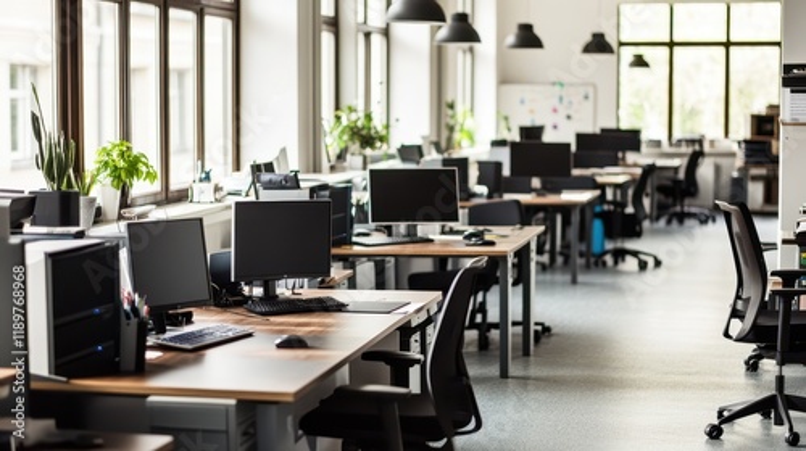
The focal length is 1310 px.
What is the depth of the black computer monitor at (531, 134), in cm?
1496.9
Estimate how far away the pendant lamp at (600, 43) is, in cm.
1590.6
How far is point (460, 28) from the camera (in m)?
10.742
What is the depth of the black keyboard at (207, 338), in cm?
463.7
